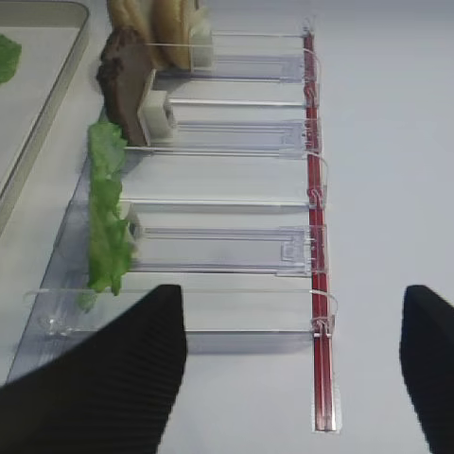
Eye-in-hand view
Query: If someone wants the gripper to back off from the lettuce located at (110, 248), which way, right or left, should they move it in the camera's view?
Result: right
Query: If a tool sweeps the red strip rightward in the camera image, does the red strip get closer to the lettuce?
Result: no
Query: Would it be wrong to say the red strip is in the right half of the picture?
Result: no
